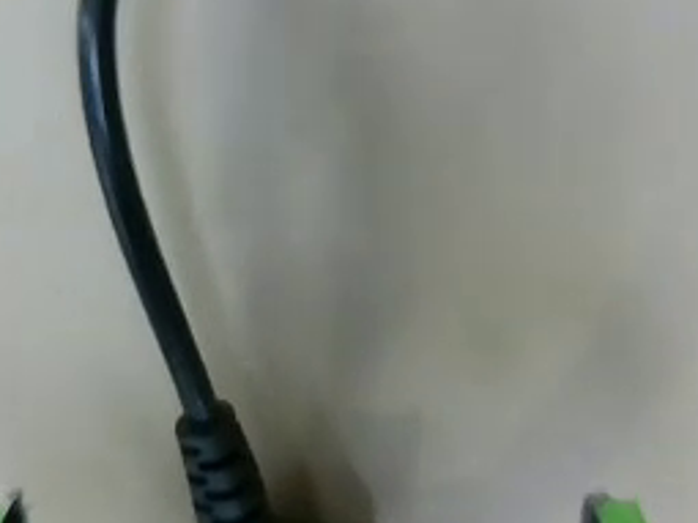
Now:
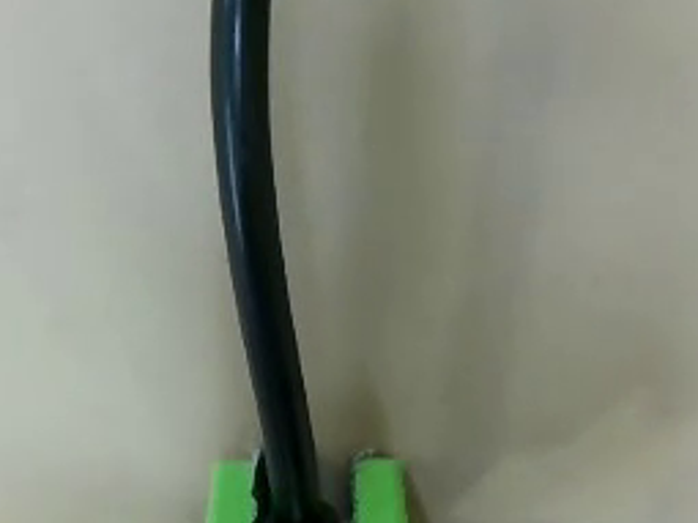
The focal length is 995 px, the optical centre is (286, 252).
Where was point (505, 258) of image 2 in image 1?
[382, 190]
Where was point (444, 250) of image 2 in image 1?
[335, 188]
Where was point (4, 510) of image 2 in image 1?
[23, 437]
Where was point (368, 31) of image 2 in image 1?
[258, 32]
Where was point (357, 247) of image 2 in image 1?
[269, 194]
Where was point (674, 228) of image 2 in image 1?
[512, 152]
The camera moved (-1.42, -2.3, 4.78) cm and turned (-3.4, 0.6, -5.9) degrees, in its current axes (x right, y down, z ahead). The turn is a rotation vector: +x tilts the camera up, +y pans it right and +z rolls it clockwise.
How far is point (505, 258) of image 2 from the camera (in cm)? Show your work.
In image 1: (382, 190)
Lens distortion: small
Corrected for the turn = (382, 190) rotated by (3.4, -0.6, 5.9) degrees = (381, 140)
Shift in x = 381 − 505 = -124 px
Pixels from centre = 381 − 286 = 95 px
Depth = (focal length × move right − pixels from centre × move ahead) ÷ shift = (995 × (-1.42) − 95 × 4.78) ÷ (-124) = (-1412.9 − 454.1) ÷ (-124) = -1867 ÷ (-124) = 15.1 cm
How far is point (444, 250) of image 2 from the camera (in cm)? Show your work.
In image 1: (335, 188)
Lens distortion: small
Corrected for the turn = (335, 188) rotated by (3.4, -0.6, 5.9) degrees = (334, 133)
Shift in y = 133 − 250 = -117 px
Pixels from centre = 133 − 252 = -119 px
Depth = (focal length × move down − pixels from centre × move ahead) ÷ shift = (995 × (-2.3) − (-119) × 4.78) ÷ (-117) = (-2288.5 − (-568.82)) ÷ (-117) = -1719.68 ÷ (-117) = 14.7 cm
